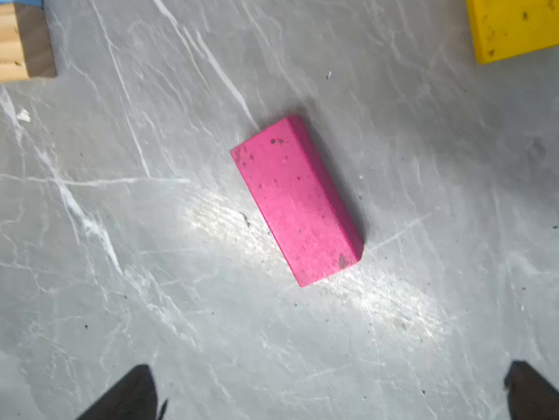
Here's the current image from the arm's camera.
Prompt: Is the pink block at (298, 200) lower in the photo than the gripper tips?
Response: No.

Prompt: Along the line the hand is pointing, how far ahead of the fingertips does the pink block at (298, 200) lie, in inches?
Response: 2.5 inches from the fingertips.

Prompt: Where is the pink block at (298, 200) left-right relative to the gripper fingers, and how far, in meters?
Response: 0.014 meters to the left.

